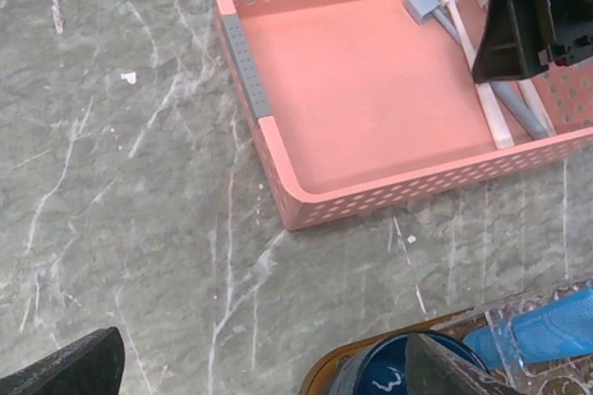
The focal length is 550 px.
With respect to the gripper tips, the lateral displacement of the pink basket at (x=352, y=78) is 60 mm right.
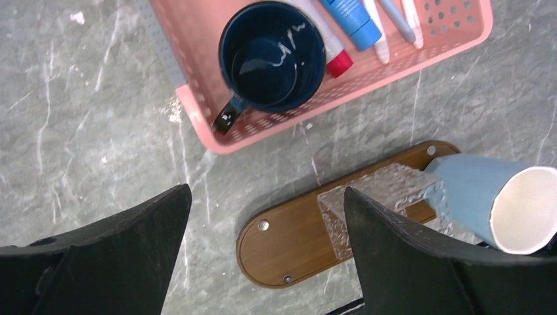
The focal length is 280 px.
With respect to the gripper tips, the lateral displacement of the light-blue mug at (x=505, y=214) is 236 mm right.
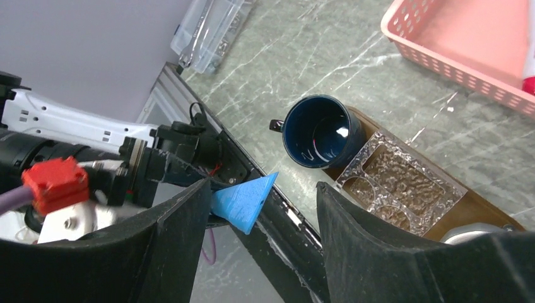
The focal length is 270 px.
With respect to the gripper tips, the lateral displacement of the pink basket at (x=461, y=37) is 250 mm right.
